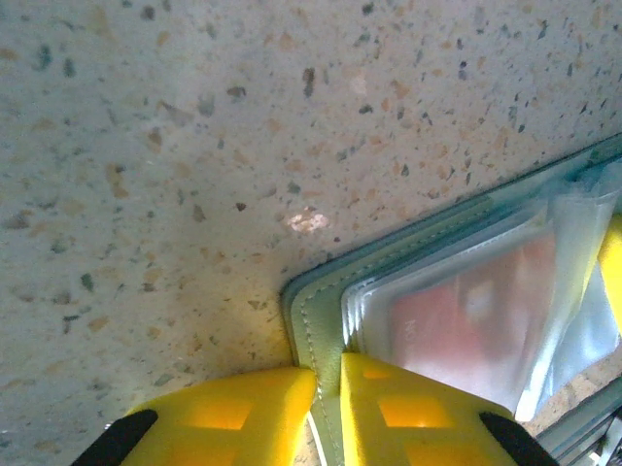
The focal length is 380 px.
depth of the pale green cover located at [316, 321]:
7.9 cm.
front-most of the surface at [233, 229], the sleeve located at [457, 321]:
The surface at [233, 229].
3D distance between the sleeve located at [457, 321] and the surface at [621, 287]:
6.4 cm.
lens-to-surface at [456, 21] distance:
7.0 cm.
